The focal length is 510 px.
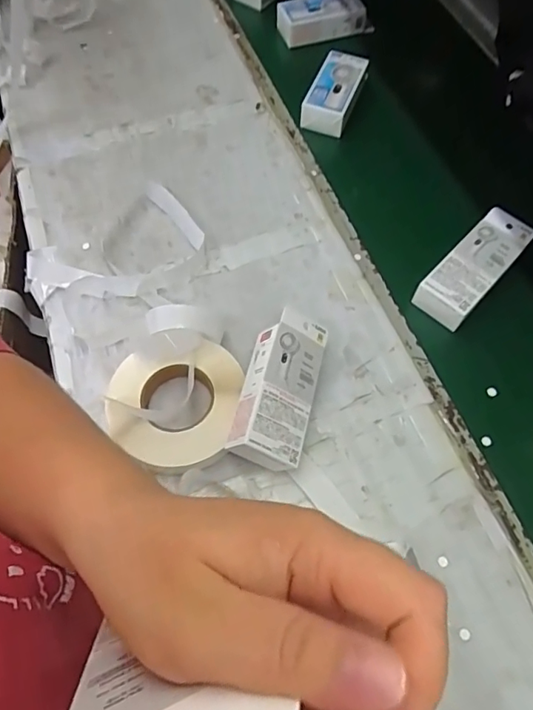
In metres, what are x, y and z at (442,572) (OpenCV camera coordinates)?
(0.179, 0.221, 0.522)

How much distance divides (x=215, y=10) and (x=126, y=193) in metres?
0.509

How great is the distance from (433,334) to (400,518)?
24.7 cm

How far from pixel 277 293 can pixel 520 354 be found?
1.058 ft

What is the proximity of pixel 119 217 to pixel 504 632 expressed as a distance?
0.695m

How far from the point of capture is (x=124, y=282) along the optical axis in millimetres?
657

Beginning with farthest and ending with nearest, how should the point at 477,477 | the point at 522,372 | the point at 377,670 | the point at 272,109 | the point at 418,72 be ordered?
the point at 418,72
the point at 272,109
the point at 522,372
the point at 477,477
the point at 377,670

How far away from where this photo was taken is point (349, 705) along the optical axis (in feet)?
0.417

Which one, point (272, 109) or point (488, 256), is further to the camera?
point (272, 109)

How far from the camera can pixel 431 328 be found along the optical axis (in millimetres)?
675

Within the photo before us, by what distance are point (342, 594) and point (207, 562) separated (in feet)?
0.131

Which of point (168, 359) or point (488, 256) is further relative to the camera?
point (488, 256)

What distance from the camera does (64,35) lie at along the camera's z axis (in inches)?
35.62

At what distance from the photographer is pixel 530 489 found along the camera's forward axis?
576mm

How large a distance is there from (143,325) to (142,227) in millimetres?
203

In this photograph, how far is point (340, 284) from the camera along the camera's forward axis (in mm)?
689

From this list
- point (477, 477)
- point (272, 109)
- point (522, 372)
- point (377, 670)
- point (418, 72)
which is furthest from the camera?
point (418, 72)

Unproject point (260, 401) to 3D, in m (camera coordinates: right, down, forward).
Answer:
(-0.006, 0.049, 0.539)

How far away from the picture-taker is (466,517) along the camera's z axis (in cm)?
55.0

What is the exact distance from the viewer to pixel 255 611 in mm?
141

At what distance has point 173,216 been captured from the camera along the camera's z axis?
2.368ft

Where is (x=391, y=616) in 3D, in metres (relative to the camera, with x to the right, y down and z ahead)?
(0.035, 0.072, 0.141)

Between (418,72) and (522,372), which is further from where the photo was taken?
(418,72)
